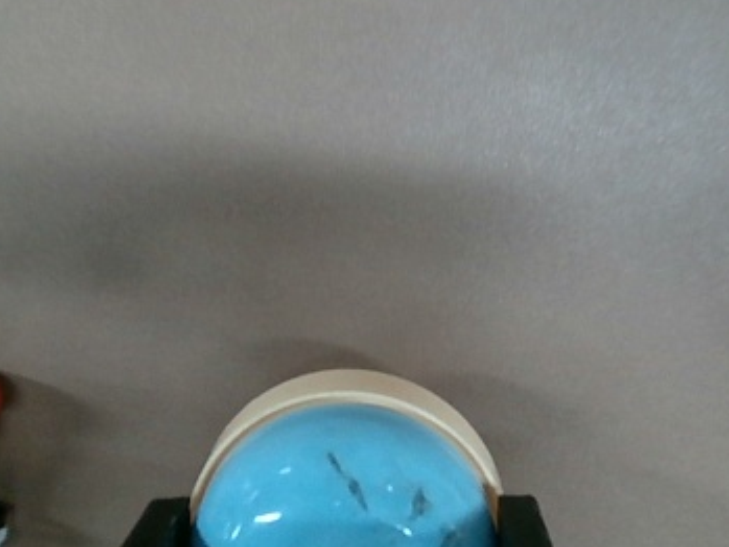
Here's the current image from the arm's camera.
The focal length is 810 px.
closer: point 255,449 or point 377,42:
Point 255,449.
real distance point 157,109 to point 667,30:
12 centimeters.
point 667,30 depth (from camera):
18 centimeters.
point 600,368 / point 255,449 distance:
9 centimeters.
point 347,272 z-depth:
20 centimeters.
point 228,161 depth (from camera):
19 centimeters.
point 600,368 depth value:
20 centimeters.
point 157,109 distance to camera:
19 centimeters.
